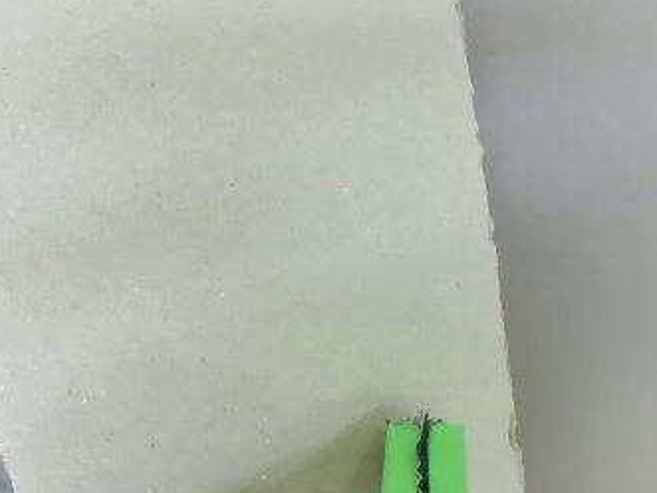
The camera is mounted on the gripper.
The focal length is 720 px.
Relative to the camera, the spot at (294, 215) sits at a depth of 13 cm.
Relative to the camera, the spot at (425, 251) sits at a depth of 14 cm.
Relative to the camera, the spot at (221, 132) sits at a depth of 13 cm.
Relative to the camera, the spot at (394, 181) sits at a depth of 13 cm.
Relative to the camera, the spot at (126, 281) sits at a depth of 13 cm.
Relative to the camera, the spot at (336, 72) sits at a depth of 13 cm.
